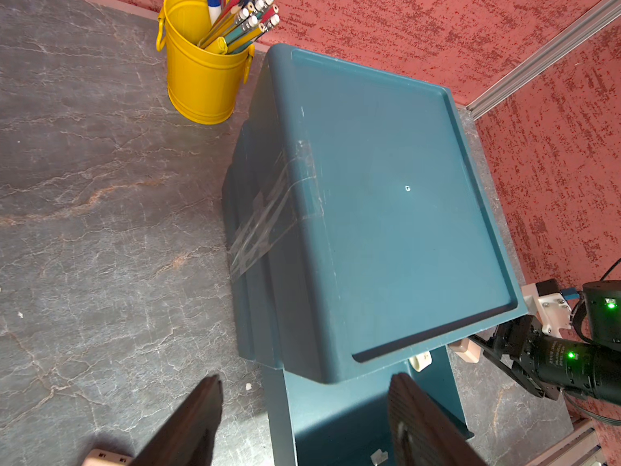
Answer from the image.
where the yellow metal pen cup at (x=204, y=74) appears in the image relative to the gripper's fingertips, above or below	Above.
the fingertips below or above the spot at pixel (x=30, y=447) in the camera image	Above.
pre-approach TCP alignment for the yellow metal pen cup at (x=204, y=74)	Left by 0.118 m, up by 0.098 m.
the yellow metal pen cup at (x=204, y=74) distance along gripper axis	0.303 m.
